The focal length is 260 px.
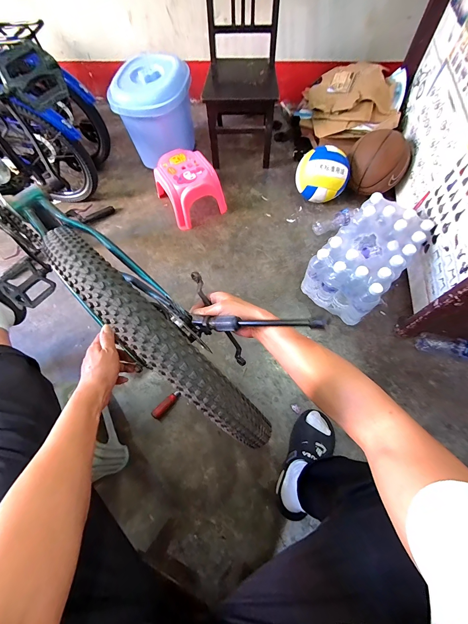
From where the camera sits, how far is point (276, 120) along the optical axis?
4.537ft

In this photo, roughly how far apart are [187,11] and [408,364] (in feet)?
5.616

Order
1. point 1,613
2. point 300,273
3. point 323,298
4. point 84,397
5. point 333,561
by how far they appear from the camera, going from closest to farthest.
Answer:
point 1,613
point 333,561
point 84,397
point 323,298
point 300,273

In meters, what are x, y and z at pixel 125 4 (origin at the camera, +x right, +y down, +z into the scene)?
(-0.487, -1.379, 1.171)

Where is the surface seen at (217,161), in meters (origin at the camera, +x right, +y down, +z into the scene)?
(-0.079, -0.720, 1.253)

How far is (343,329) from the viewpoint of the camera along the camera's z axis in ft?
2.997

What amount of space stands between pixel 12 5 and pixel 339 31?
1.395 meters

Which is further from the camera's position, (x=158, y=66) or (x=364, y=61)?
(x=364, y=61)

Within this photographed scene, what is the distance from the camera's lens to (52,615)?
0.218m

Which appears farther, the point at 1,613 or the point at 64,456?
the point at 64,456

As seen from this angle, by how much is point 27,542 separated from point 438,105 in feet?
4.670

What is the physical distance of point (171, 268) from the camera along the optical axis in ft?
3.471

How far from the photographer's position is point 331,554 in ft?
1.039

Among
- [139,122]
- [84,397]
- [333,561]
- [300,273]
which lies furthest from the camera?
[139,122]

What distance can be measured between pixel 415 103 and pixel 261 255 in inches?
34.10

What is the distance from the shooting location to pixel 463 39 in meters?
0.797

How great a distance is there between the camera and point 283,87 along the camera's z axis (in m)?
1.374

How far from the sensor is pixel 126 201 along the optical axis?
123.7cm

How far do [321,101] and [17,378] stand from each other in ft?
4.878

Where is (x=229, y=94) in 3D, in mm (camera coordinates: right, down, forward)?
(-22, -956, 1145)

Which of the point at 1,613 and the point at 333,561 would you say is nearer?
the point at 1,613

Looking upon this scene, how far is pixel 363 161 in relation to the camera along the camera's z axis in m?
1.007

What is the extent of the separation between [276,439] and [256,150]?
1336 mm
